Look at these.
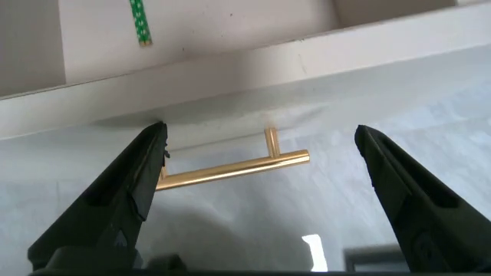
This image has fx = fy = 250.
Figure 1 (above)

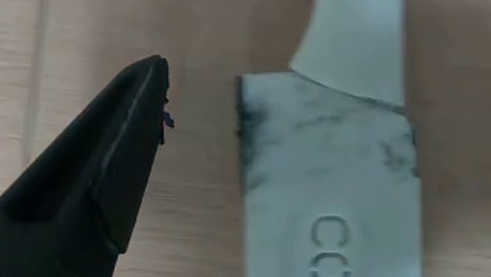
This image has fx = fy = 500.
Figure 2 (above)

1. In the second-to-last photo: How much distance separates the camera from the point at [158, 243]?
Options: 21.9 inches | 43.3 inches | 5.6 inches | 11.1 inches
21.9 inches
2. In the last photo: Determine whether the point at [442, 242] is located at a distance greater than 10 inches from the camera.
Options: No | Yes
No
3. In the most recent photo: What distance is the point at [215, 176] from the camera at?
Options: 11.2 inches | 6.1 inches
6.1 inches
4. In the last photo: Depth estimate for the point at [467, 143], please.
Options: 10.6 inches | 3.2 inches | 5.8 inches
5.8 inches
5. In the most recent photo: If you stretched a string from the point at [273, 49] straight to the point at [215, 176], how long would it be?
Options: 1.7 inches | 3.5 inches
1.7 inches
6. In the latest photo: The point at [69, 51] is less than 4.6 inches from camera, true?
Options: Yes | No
No
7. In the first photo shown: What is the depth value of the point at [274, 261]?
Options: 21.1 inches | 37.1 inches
21.1 inches
